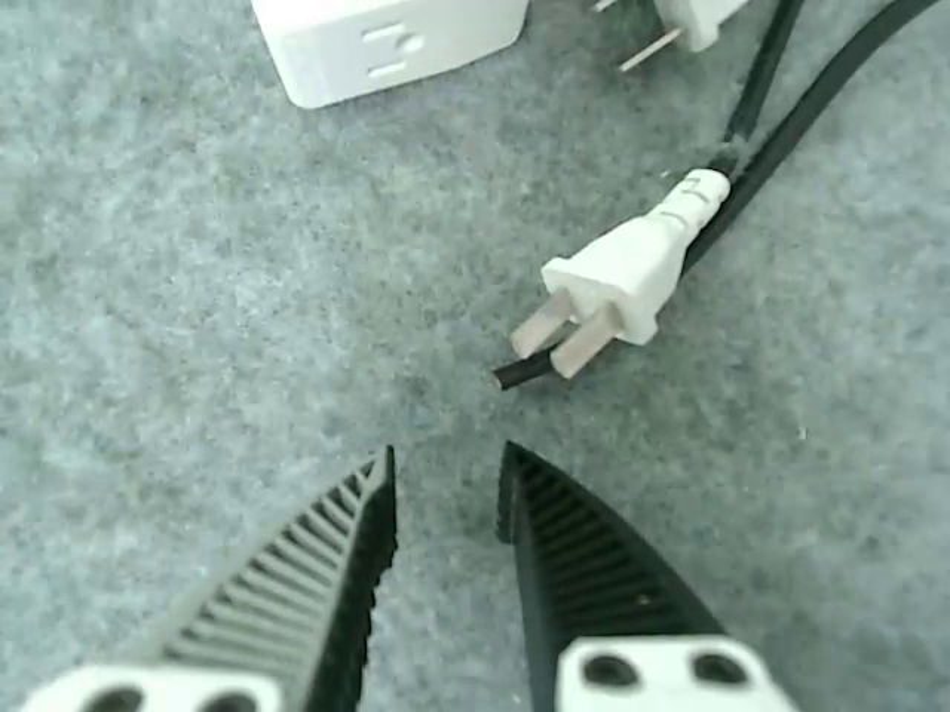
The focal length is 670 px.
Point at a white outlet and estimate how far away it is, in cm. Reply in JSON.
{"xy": [389, 36], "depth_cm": 11.0}
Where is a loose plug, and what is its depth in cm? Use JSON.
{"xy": [631, 284], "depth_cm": 10.8}
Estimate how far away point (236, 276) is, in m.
0.12
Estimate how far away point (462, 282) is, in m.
0.12
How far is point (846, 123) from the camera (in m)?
0.13
